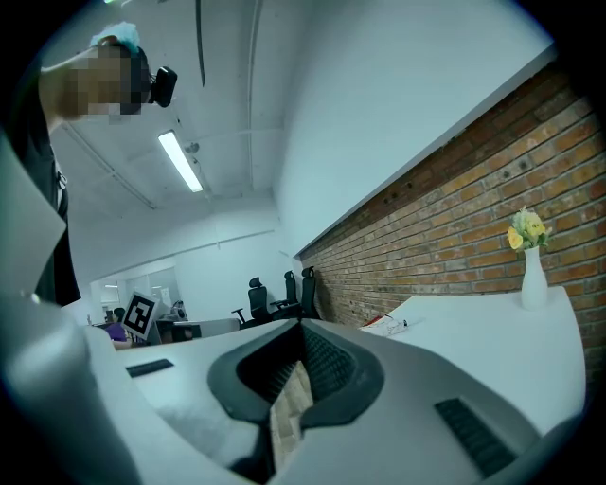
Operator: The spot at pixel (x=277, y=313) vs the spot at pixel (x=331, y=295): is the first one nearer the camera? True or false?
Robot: False.
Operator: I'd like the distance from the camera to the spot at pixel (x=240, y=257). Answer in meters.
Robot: 2.70
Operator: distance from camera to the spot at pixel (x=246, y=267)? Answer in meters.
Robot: 2.70
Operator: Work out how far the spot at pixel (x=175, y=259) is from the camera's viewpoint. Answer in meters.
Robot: 2.27
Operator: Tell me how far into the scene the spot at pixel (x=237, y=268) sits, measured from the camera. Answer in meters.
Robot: 2.64
